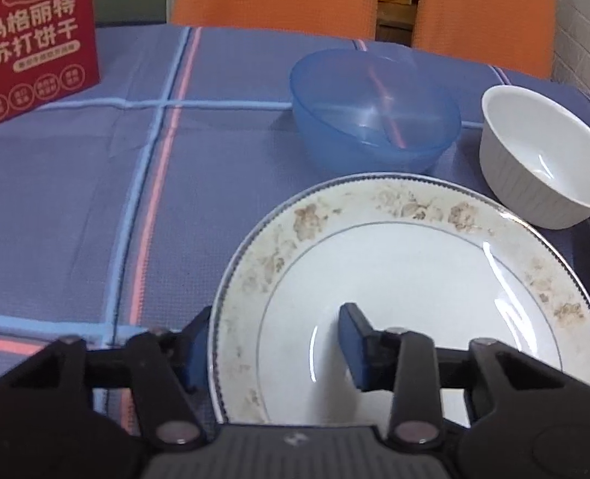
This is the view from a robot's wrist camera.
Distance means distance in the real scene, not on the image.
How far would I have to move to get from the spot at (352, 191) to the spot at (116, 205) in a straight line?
Approximately 12 cm.
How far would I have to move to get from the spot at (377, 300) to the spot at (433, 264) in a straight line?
Approximately 3 cm.
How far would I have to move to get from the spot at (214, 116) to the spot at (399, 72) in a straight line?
Approximately 12 cm.
